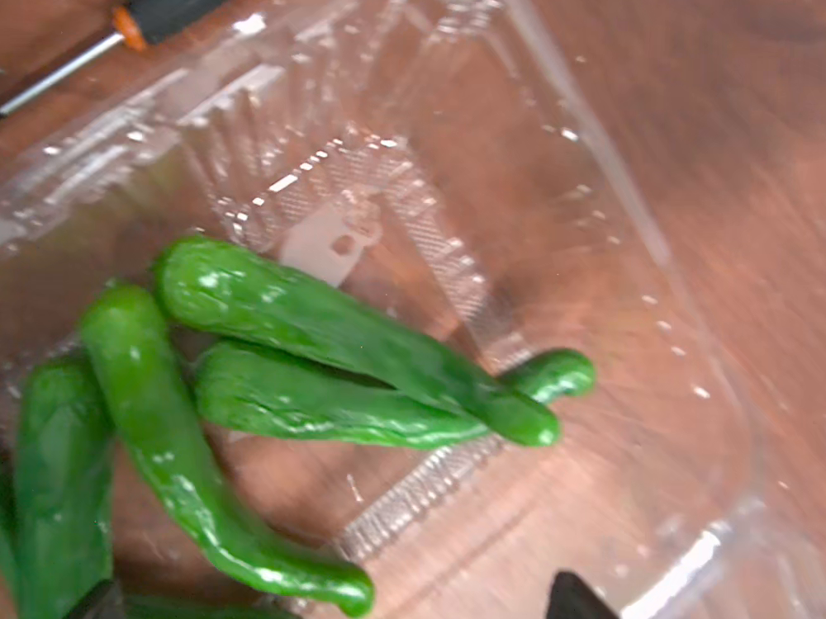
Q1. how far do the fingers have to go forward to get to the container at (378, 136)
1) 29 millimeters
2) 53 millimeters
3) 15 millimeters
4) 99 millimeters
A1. 4

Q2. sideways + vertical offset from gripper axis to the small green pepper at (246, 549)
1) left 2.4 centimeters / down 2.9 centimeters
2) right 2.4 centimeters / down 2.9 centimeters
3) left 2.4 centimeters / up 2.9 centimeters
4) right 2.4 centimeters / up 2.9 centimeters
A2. 1

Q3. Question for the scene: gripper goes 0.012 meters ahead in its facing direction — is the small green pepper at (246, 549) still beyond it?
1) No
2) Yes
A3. 2

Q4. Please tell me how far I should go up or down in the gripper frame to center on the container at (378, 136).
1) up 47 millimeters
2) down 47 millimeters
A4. 1

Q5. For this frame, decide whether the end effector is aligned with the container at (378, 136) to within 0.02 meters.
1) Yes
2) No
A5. 2

